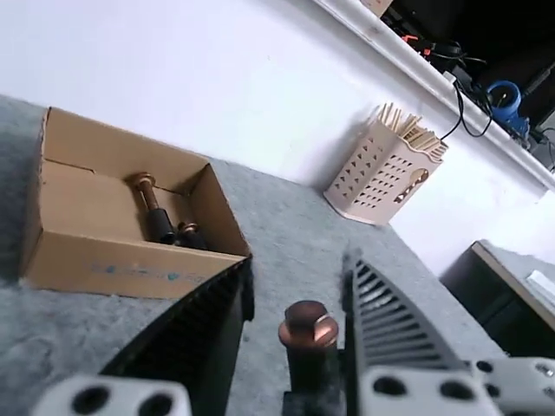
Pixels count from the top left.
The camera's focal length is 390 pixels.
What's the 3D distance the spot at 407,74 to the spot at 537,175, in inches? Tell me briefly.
27.4 in
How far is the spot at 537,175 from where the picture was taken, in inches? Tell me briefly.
44.6 in from the camera.
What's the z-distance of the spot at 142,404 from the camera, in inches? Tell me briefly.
Approximately 2.7 in.
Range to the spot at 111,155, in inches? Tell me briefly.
Roughly 15.1 in.
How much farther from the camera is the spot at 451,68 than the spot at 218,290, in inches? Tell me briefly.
Roughly 30.1 in farther from the camera.
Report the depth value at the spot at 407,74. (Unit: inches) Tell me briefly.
27.2 in from the camera.
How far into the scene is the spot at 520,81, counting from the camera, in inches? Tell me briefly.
Around 47.6 in.
